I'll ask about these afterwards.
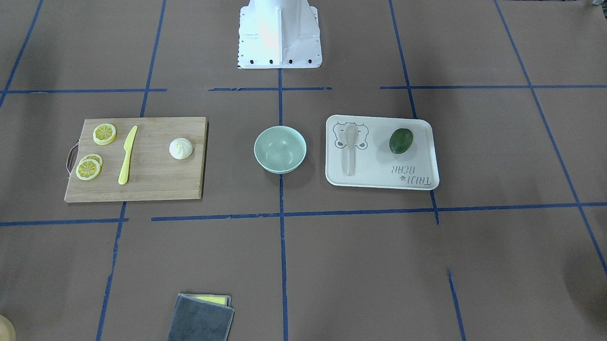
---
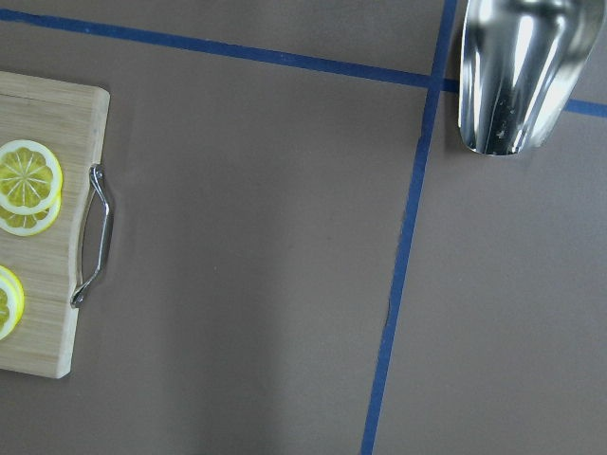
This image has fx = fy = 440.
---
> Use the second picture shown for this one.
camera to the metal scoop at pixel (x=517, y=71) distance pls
33.0cm.
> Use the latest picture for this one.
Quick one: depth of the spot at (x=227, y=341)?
36.9cm.
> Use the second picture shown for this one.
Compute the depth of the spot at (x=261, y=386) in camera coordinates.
37.0cm.
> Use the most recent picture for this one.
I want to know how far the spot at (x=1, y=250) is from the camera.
35.4cm.
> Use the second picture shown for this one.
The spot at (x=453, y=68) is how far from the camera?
35.4cm.
